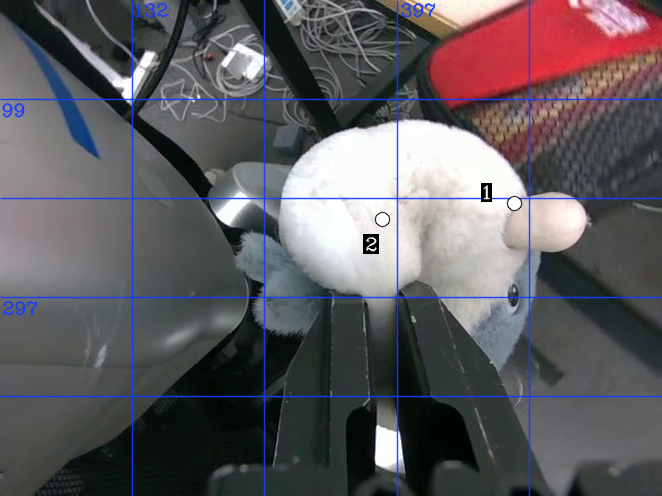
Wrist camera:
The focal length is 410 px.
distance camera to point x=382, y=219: 90 millimeters
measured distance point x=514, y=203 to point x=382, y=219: 37 millimeters
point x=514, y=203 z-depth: 103 millimeters
